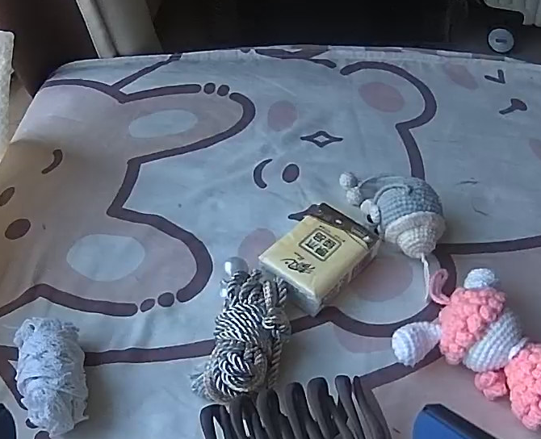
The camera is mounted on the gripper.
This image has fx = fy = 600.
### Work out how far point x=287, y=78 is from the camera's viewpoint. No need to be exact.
61 centimetres

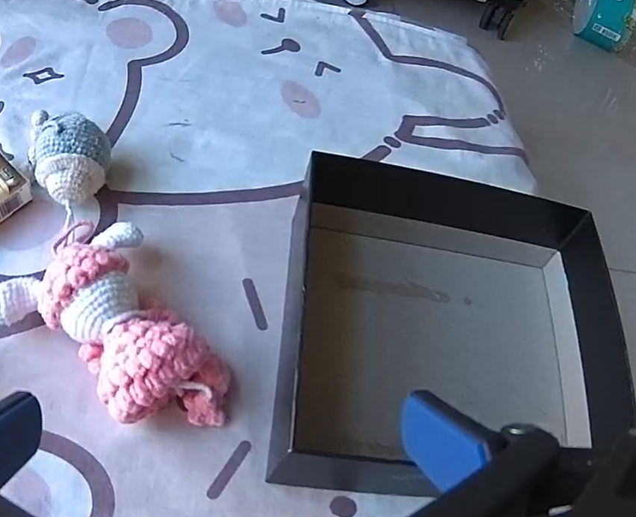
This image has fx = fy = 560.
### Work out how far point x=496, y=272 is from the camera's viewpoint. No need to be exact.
39 centimetres

